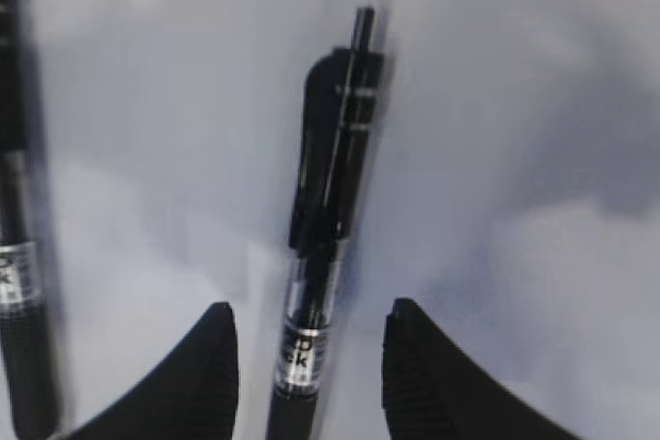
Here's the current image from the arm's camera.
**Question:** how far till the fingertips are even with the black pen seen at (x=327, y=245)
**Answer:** 0.8 cm

